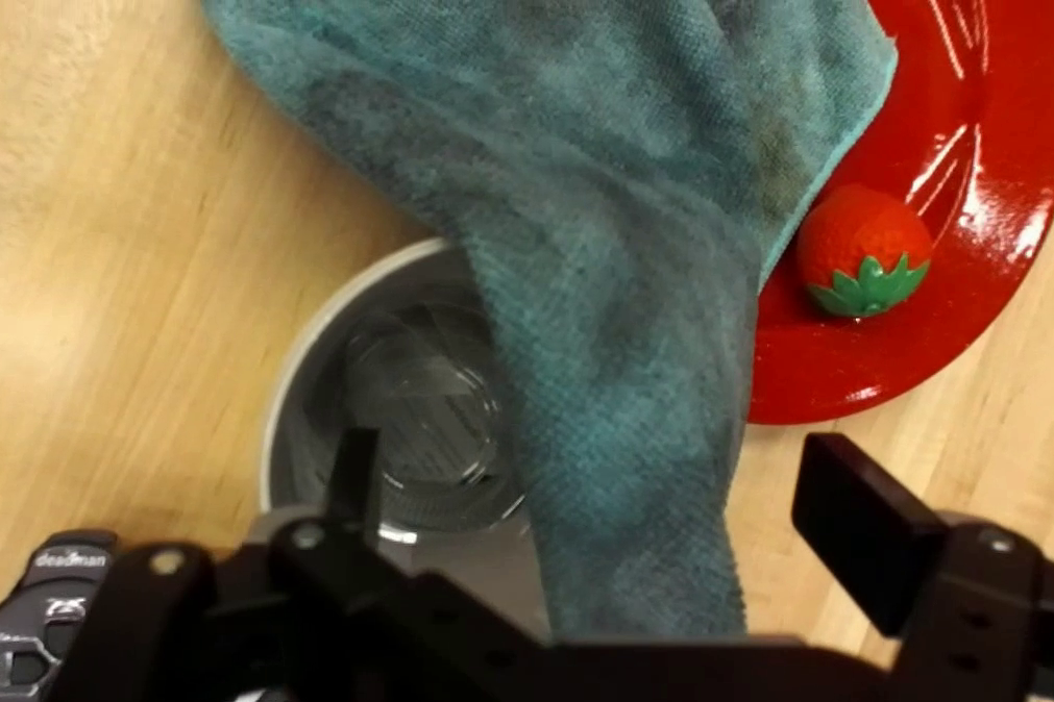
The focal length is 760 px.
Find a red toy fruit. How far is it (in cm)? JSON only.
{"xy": [863, 251], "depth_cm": 26.9}
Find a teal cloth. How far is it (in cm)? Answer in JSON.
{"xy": [608, 292], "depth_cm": 14.4}
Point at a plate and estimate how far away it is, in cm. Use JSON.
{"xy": [1024, 177], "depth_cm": 30.4}
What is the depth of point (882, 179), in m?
0.303
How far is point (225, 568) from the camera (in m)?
0.113
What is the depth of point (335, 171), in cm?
26.3
